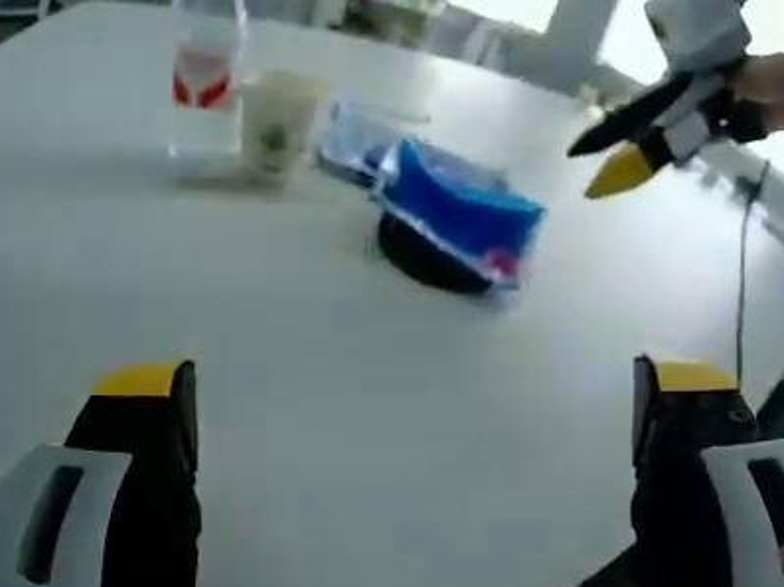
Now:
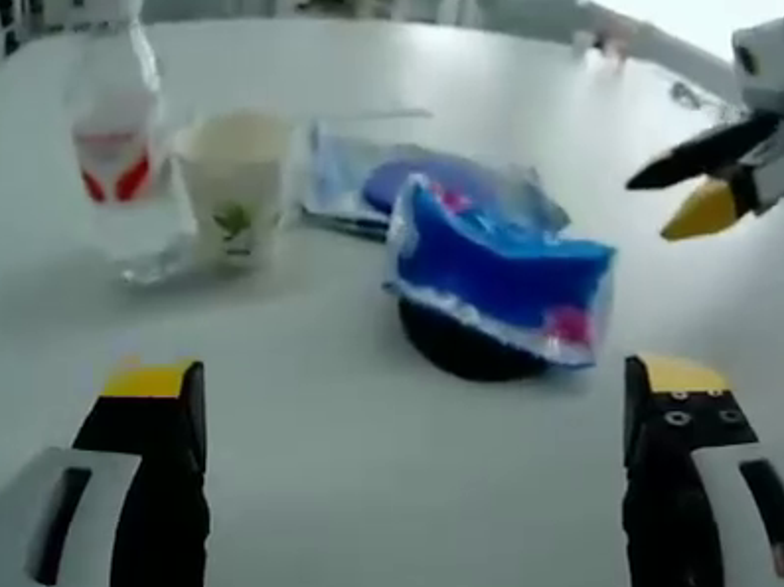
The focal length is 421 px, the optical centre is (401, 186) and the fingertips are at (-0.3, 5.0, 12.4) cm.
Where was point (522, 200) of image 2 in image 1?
[490, 187]
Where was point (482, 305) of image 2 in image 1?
[442, 231]
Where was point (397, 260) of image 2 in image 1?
[384, 185]
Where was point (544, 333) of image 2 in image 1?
[484, 263]
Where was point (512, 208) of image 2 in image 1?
[478, 182]
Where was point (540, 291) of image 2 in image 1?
[484, 230]
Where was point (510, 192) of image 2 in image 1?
[481, 178]
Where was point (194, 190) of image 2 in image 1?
[248, 118]
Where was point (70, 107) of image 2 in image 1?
[175, 32]
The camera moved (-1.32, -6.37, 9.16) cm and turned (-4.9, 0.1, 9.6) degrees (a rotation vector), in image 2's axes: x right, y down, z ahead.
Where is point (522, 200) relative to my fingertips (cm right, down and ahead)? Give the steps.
Match in image 1: (490, 187)
Lens distortion: small
Without the rotation = (490, 187) rotated by (4.9, -0.1, -9.6) degrees = (486, 136)
Shift in y = 136 - 200 = -64 px
Pixels from centre = 136 - 186 = -50 px
Depth = (focal length * move down - pixels from centre * move ahead) / shift = (421 * (-6.37) - (-50) * 9.16) / (-64) = (-2681.77 - (-458)) / (-64) = -2223.77 / (-64) = 34.7 cm
Right of the camera ≈ 10.2 cm
Down from the camera ≈ 1.2 cm
Offset = (right, down, depth) - fingertips = (10.2, 1.2, 34.7) - (-0.3, 5.0, 12.4) = (10.5, -3.8, 22.3) cm
If I closed now, would that point be between the fingertips? no
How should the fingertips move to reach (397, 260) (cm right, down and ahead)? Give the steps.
Match in image 1: (384, 185)
Lens distortion: small
Without the rotation = (384, 185) rotated by (4.9, -0.1, -9.6) degrees = (380, 152)
Shift in y = 152 - 260 = -108 px
Pixels from centre = 152 - 186 = -34 px
Depth = (focal length * move down - pixels from centre * move ahead) / shift = (421 * (-6.37) - (-34) * 9.16) / (-108) = (-2681.77 - (-311.44)) / (-108) = -2370.33 / (-108) = 21.9 cm
Right of the camera = (x - centre x) * depth / focal length = (397 - 401) * 21.9 / 421 = -0.2 cm
Down from the camera = (y - centre y) * depth / focal length = (260 - 186) * 21.9 / 421 = 3.8 cm
Offset = (right, down, depth) - fingertips = (-0.2, 3.8, 21.9) - (-0.3, 5.0, 12.4) = (0.1, -1.2, 9.5) cm
If I closed now, would that point be between the fingertips? no
